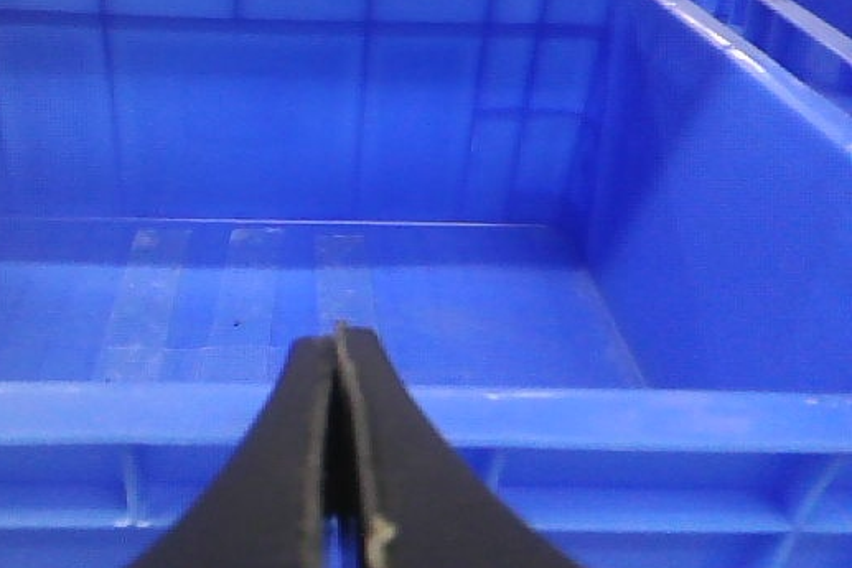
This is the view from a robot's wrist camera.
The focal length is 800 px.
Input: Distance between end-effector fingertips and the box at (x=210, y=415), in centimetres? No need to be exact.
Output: 3cm
